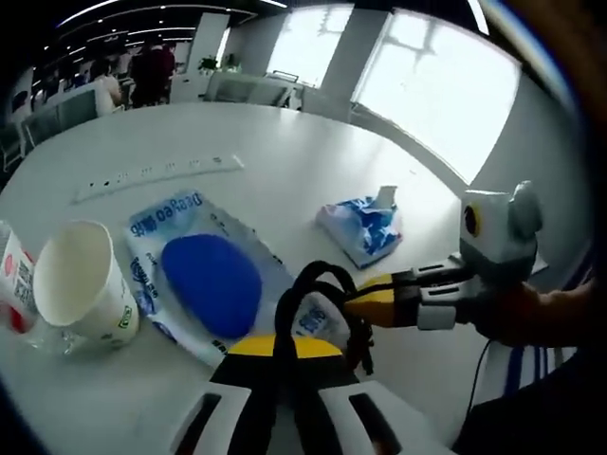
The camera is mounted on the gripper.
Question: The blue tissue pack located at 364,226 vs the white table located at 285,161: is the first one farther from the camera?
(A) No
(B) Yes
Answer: A

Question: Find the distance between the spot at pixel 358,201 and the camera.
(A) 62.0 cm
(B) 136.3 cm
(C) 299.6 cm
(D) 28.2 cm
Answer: D

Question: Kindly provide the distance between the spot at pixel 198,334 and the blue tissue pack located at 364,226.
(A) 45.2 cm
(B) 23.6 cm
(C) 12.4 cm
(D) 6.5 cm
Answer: B

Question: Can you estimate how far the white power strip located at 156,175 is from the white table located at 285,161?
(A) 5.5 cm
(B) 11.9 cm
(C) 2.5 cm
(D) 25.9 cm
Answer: D

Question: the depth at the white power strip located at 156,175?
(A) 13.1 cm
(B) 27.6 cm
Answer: B

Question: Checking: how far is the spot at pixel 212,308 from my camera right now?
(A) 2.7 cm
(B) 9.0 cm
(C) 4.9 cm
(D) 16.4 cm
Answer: D

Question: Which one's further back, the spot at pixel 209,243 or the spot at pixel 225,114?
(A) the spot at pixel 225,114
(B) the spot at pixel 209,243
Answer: A

